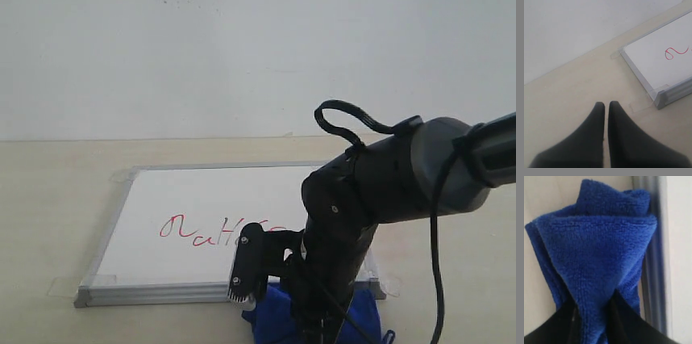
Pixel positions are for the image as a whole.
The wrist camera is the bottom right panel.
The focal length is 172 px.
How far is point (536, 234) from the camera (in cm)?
10.5
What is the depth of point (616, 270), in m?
0.093
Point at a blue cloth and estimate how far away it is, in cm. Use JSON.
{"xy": [596, 253], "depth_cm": 9.2}
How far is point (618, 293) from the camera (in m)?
0.097
